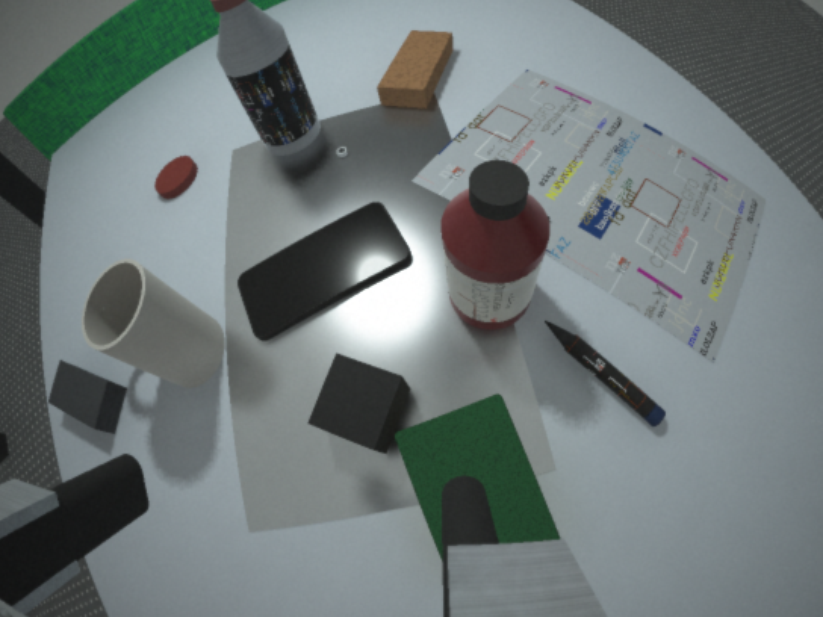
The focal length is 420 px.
Operator: Along the approach direction, how far is the block seen at column 360, row 403 past the fingertips? (Unit: centimeters)
Robot: 14.7 centimetres.
Operator: How deep is the sponge seen at column 484, row 457 relative to the fingertips, in the gripper's pointing direction? (Unit: centimeters)
Robot: 13.8 centimetres.
Operator: Determine if the end effector, advanced 6 centimetres along its pointing direction, would still be short of the mug.
Robot: Yes.
Operator: What distance is the bottle seen at column 493, row 245 from the robot's fingertips? (Unit: centimeters)
Robot: 16.1 centimetres.
Operator: lateral/vertical alignment correction for the marker
(Unit: centimeters)
Robot: Right by 16.6 centimetres, up by 1.3 centimetres.
Operator: how much further does the gripper need to advance to be level with the sheet of paper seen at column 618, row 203
(Unit: centimeters)
Robot: 23.5 centimetres.
Operator: Report fingertip-to-block seen at column 86, row 396 range. (Unit: centimeters)
Robot: 32.0 centimetres.
Operator: What's the left-right separation from the fingertips to the sheet of paper? (Unit: centimeters)
Robot: Right by 20.5 centimetres.
